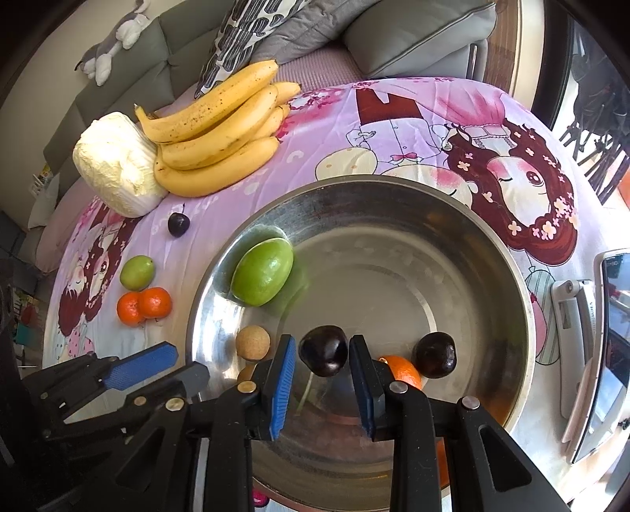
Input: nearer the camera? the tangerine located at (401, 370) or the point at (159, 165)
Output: the tangerine located at (401, 370)
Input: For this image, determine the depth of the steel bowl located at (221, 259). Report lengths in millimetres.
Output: 179 millimetres
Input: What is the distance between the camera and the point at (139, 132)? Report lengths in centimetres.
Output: 20.6 centimetres
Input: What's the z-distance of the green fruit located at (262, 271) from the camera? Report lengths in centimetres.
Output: 16.5 centimetres
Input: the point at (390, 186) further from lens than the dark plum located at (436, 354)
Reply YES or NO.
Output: YES
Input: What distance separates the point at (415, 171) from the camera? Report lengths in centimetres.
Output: 19.2 centimetres
